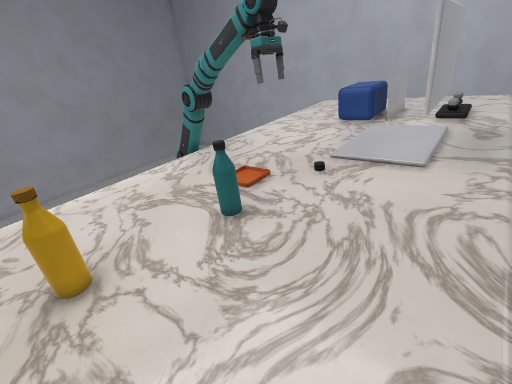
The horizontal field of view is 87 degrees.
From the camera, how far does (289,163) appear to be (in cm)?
103.6

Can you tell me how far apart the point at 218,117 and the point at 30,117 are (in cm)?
248.2

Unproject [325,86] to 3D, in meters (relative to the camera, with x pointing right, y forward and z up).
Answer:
(0.822, 3.179, 1.248)

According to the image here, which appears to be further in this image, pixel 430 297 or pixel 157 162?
pixel 157 162

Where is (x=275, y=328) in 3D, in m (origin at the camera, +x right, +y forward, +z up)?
(0.029, 0.403, -0.205)

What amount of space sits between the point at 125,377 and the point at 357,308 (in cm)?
34.6

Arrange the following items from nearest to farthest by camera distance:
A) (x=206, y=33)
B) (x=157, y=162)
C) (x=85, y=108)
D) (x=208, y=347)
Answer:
(x=208, y=347), (x=85, y=108), (x=206, y=33), (x=157, y=162)

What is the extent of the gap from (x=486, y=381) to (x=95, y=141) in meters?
4.365

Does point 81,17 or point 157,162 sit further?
point 157,162

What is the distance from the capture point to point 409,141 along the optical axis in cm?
102.9

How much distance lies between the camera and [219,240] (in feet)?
2.068

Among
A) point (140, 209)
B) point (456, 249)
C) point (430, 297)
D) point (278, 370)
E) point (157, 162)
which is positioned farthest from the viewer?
point (157, 162)

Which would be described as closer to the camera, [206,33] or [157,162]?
[206,33]

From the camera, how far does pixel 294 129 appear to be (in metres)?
1.526

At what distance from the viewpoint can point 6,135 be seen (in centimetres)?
304.8

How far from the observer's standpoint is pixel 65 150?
350.6cm

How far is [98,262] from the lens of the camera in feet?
2.017

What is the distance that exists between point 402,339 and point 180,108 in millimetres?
4878

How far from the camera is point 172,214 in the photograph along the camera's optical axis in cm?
78.1

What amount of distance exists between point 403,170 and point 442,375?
64.5cm

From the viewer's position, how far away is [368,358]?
1.136ft

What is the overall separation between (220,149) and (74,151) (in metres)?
3.767

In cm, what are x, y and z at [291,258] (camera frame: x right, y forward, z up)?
(7.1, 54.0, -13.4)
